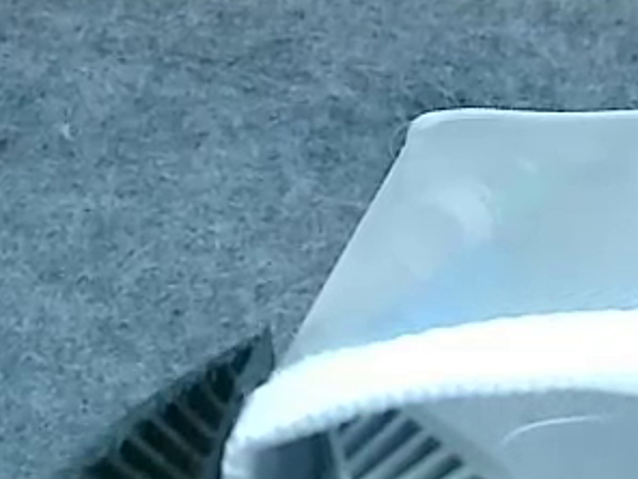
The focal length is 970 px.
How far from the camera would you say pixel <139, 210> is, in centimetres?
27.4 centimetres

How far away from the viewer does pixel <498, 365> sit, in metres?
0.106 metres

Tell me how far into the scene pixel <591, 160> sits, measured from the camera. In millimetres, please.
251 millimetres

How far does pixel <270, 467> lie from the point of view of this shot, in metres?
0.112 metres

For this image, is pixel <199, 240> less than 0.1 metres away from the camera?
no

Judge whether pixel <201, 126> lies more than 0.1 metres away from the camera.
yes

